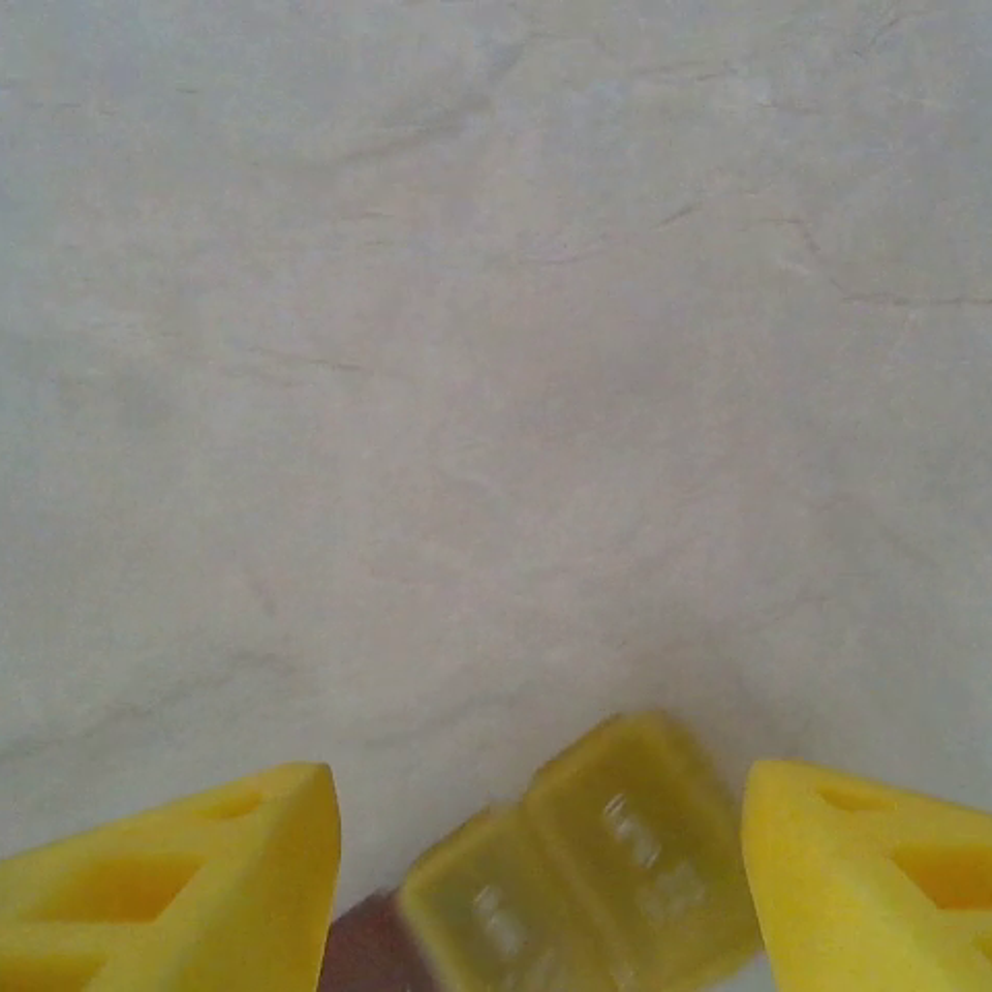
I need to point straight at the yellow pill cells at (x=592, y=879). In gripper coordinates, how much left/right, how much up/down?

0.3 in to the right, 1.7 in down

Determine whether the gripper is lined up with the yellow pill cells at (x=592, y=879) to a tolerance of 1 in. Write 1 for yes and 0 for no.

0

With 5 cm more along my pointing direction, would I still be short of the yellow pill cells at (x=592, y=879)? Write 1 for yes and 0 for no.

0

